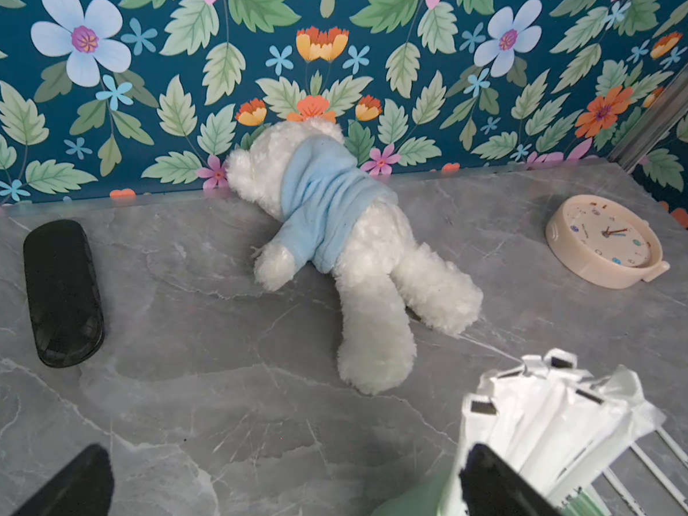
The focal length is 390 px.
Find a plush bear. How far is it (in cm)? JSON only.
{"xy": [344, 223], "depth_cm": 38.5}
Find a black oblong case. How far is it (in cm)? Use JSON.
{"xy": [60, 274], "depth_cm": 38.8}
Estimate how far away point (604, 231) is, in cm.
52.3
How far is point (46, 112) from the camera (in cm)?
41.6
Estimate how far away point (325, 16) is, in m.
0.41
